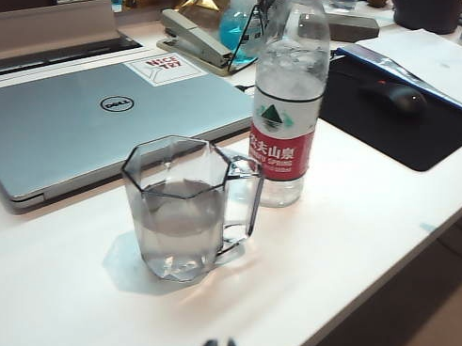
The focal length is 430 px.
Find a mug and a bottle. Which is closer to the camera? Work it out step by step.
Mug: pixel (184, 207), depth ≈ 30.0 cm
Bottle: pixel (289, 93), depth ≈ 37.0 cm
Comparison: 30.0 < 37.0
Closer to the camera: mug
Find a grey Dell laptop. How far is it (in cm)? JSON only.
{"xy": [84, 121], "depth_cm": 49.7}
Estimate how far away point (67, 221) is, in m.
0.401
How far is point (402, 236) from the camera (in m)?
0.432
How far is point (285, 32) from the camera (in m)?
0.349
